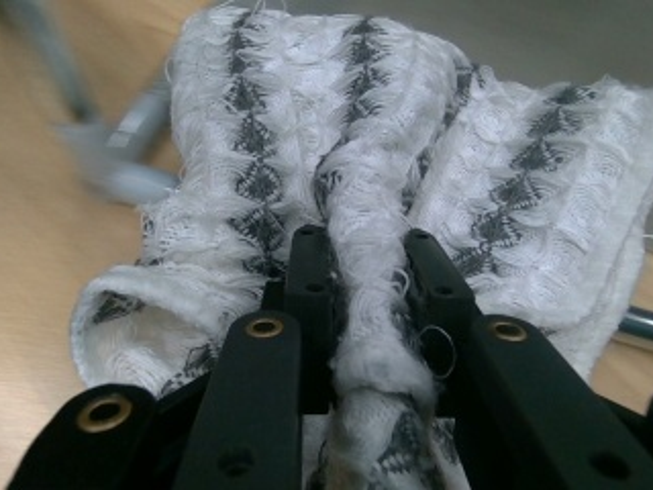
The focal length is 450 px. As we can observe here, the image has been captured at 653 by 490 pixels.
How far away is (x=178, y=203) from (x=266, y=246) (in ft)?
0.072

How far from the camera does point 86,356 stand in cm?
8.5

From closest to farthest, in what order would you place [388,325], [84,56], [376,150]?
1. [388,325]
2. [376,150]
3. [84,56]

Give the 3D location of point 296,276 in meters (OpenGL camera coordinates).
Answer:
(-0.005, -0.006, -0.082)

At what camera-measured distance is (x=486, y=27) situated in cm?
18.7

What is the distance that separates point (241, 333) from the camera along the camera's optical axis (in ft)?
0.227

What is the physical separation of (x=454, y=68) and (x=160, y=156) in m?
0.086

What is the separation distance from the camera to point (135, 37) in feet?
0.534

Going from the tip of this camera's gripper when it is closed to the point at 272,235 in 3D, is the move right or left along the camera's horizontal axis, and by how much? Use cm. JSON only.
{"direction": "left", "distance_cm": 2.0}

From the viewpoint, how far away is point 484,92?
0.121 meters

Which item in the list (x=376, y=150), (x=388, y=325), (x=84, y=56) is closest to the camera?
(x=388, y=325)

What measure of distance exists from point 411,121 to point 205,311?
0.213ft

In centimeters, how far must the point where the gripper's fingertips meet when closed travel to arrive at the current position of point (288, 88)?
4.9

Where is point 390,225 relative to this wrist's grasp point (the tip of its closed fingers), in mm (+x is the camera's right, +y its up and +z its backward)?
(6, 11, 17)

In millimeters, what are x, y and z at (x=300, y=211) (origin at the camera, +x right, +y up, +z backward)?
(-6, 8, -101)

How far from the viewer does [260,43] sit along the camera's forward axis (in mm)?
118

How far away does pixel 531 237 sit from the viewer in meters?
0.099

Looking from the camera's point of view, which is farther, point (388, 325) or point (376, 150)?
point (376, 150)

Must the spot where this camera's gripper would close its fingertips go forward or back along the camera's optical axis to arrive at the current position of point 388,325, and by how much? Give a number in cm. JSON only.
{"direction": "back", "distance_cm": 3.1}

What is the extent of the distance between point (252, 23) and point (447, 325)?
0.313 feet

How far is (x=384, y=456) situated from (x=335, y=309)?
28mm

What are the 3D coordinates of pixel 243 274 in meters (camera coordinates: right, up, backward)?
(-0.018, -0.006, -0.096)

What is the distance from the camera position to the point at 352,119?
10.7cm

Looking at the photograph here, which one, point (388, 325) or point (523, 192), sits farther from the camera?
point (523, 192)

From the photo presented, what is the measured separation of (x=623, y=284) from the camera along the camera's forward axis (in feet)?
0.330

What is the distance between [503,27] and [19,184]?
0.190 meters

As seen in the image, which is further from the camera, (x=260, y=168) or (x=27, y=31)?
(x=27, y=31)
